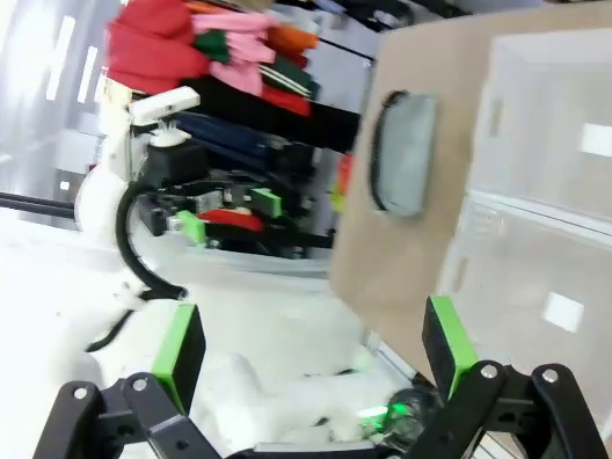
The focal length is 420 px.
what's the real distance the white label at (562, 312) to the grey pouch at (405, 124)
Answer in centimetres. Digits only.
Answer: 40.5
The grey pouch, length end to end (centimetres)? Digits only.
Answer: 20.7
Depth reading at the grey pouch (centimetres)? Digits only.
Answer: 70.5
